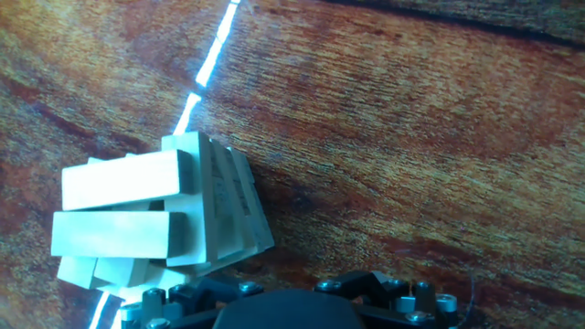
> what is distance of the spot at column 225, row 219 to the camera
25.2 cm.
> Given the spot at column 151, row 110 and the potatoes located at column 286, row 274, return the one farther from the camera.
Not in view.
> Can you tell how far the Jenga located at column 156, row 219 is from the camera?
22.2 cm.
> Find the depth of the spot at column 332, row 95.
31.3 cm.
